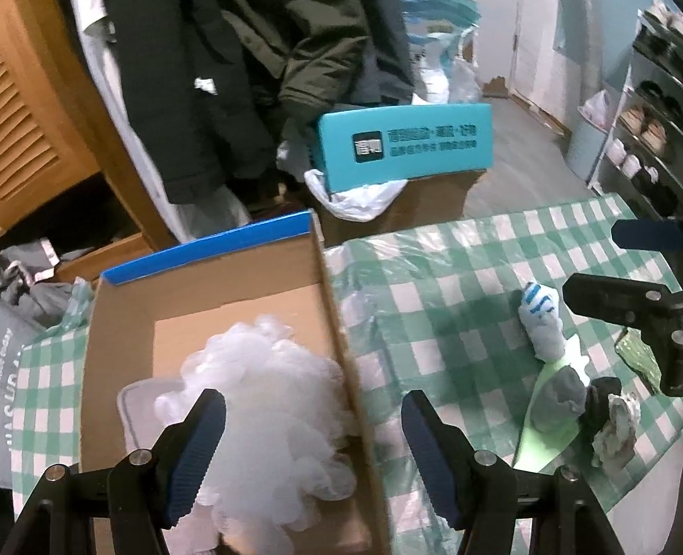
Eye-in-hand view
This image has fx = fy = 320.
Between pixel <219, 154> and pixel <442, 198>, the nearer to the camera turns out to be pixel <219, 154>.
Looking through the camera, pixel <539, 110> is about 140.3 centimetres away.
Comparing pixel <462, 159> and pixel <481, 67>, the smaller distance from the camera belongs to pixel <462, 159>.
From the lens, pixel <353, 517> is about 22.2 centimetres away.
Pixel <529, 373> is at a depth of 29.4 centimetres.
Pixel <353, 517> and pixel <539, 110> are 205.0 centimetres apart.
